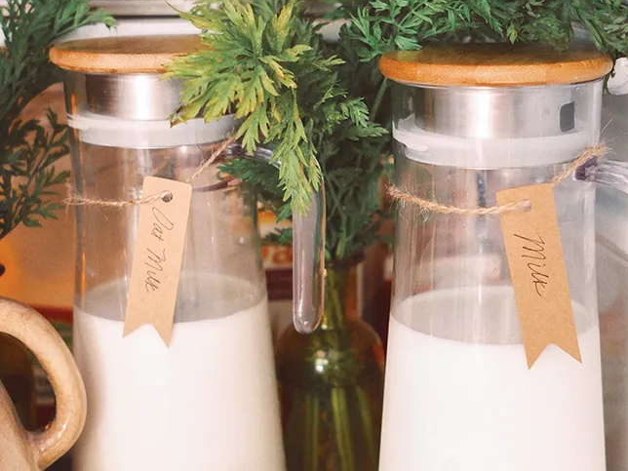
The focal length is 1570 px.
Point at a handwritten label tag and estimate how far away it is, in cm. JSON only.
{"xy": [539, 271], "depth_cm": 62.7}
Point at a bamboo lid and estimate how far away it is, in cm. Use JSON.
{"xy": [495, 66], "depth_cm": 60.0}
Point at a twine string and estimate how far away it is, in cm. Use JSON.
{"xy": [495, 208], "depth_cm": 62.4}
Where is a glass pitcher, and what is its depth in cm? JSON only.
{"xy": [490, 410], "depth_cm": 63.5}
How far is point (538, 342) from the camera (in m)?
0.630
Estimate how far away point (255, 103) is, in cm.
60.5
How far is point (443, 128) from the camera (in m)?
0.627
